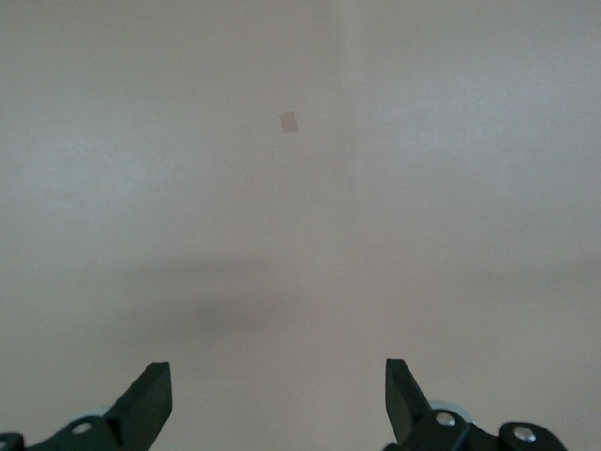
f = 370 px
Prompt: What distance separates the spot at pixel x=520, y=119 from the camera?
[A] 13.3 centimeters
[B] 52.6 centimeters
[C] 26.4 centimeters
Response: B

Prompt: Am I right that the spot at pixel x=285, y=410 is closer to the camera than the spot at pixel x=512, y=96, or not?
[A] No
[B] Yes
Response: A

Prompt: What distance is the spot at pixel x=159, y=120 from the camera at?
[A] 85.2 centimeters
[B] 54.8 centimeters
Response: B

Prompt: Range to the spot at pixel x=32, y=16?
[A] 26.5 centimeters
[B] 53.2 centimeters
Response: B

